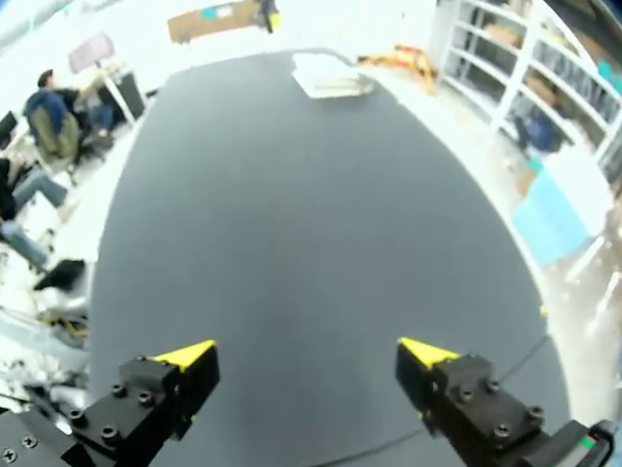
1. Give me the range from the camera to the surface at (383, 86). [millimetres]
Its depth is about 622 mm.
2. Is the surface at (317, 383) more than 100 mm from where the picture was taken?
yes
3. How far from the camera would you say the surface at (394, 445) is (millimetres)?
That's 179 mm.
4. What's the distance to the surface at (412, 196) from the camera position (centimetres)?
About 37.1 cm.
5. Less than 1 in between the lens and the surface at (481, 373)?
no
